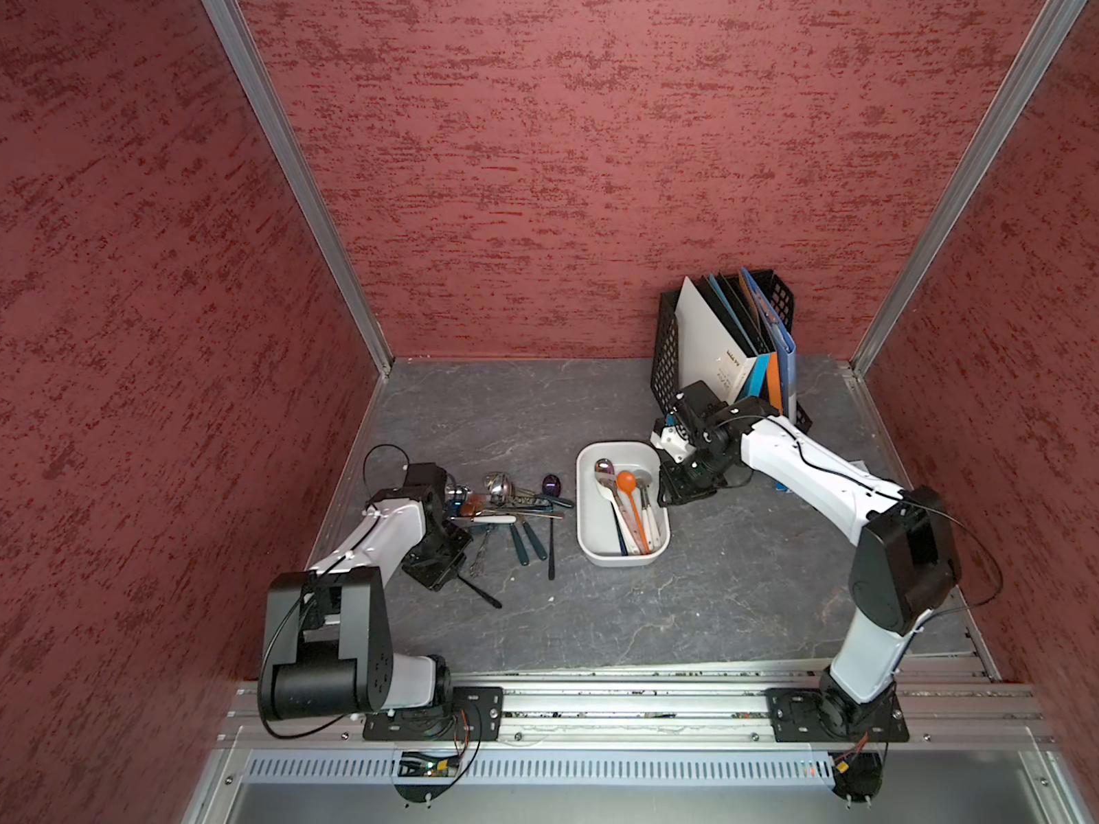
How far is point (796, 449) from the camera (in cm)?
57.1
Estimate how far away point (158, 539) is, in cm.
62.7
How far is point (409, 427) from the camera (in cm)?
110.3
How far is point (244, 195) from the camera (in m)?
0.775
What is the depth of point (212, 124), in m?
0.715
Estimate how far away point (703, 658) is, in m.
0.812
